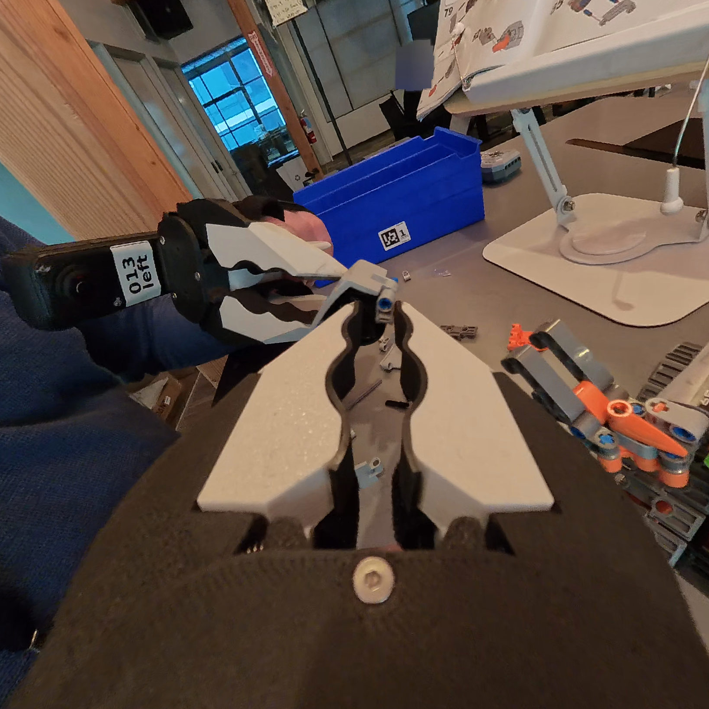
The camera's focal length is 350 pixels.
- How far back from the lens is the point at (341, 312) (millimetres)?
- 122 mm
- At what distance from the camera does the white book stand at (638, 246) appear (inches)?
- 11.9 in
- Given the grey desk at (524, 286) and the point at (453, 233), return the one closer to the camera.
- The grey desk at (524, 286)
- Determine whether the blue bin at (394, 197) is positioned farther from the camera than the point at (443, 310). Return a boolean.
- True
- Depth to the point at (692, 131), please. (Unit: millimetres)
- 420 mm
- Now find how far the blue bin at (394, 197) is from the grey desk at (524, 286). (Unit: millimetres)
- 209 mm
